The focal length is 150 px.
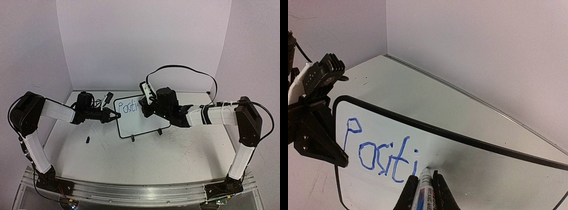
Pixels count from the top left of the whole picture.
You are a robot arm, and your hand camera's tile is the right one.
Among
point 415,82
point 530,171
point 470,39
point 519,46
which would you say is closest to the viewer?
point 530,171

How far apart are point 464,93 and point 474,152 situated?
0.449m

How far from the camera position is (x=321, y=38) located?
0.433 metres

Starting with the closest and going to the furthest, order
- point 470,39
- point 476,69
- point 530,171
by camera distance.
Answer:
point 530,171 < point 470,39 < point 476,69

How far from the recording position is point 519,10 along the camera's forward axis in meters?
0.276

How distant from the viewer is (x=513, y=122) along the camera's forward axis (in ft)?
1.405

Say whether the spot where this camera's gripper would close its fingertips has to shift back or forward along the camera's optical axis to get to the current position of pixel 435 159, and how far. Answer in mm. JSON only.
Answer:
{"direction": "forward", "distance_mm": 40}

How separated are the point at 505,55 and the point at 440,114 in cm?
25.8

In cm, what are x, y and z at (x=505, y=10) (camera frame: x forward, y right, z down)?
(30.3, 21.3, -24.9)

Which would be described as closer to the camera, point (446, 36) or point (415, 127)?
point (415, 127)

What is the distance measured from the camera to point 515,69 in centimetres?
37.9

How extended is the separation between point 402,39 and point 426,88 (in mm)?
283

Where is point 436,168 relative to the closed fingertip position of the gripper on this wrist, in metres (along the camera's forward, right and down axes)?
(0.041, 0.009, 0.009)

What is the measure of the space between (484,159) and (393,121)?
9.0 cm

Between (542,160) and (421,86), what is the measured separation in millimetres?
450

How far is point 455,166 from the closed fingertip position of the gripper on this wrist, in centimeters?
4.5

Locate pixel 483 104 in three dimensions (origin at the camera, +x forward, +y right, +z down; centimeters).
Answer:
(50.9, 21.0, -0.3)

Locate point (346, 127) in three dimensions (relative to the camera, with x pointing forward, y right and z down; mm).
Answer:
(156, -89, 25)

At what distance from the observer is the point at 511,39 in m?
0.338

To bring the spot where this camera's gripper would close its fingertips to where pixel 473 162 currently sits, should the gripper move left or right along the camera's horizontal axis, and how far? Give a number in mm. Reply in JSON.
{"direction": "right", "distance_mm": 42}

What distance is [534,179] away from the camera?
113 millimetres

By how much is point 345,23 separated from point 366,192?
58.9 cm

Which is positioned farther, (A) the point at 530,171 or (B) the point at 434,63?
(B) the point at 434,63

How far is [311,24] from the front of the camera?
37.3cm

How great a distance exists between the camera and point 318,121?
0.159 metres

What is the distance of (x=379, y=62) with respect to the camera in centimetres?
64.0
